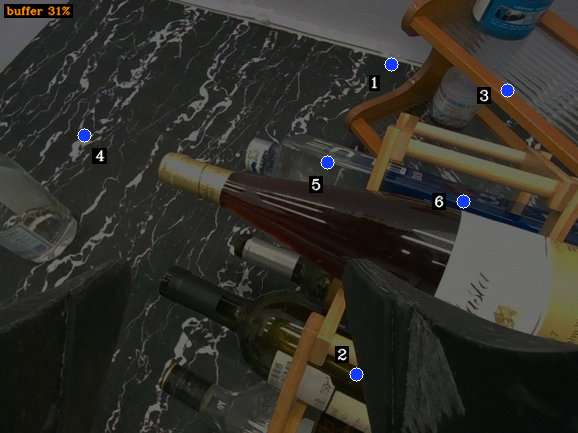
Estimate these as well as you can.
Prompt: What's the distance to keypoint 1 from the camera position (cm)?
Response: Estimated at 62.6 cm.

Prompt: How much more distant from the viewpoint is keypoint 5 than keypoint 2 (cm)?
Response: Something like 8.9 cm.

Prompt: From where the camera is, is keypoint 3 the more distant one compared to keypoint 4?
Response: no

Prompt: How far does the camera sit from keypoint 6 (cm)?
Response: The camera is 32.5 cm from keypoint 6.

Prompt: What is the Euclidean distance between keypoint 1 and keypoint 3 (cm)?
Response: 28.1 cm or so.

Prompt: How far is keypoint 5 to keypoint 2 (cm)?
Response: roughly 17.6 cm

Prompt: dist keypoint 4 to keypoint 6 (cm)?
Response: I get 55.7 cm.

